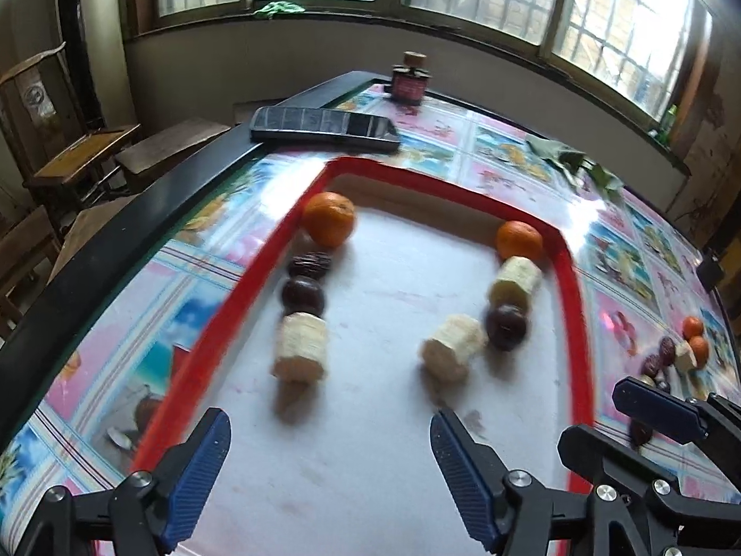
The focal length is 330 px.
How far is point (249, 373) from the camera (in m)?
0.17
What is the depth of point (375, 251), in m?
0.22
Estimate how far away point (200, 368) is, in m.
0.14
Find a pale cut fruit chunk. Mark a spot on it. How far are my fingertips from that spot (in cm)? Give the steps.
Where the fingertips would meet: at (330, 411), depth ≈ 13.1 cm
Pale cut fruit chunk: at (447, 353), depth ≈ 15.3 cm
Ahead = object depth - fingertip depth = 15.3 - 13.1 = 2.2 cm
Right of the fingertips ≈ 5.7 cm
Down from the fingertips ≈ -2.1 cm
Total distance = √(ahead² + right² + down²) = √(2.2² + 5.7² + (-2.1)²) = 6.5 cm
